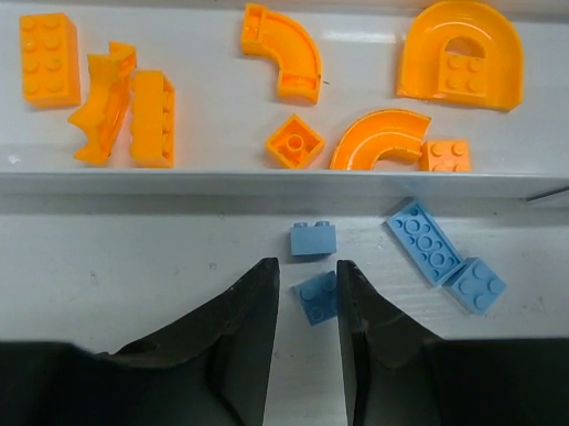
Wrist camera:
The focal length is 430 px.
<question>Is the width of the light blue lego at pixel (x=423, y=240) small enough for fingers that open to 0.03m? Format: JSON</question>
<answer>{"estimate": true}</answer>
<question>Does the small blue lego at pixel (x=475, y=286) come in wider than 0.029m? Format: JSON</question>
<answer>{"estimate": false}</answer>
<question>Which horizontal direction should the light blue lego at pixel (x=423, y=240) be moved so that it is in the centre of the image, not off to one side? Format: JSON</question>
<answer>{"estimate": "left"}</answer>
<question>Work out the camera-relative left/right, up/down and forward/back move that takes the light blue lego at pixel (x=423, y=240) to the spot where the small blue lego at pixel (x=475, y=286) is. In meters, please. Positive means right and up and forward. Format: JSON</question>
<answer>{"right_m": 0.018, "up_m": -0.017, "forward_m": -0.006}</answer>
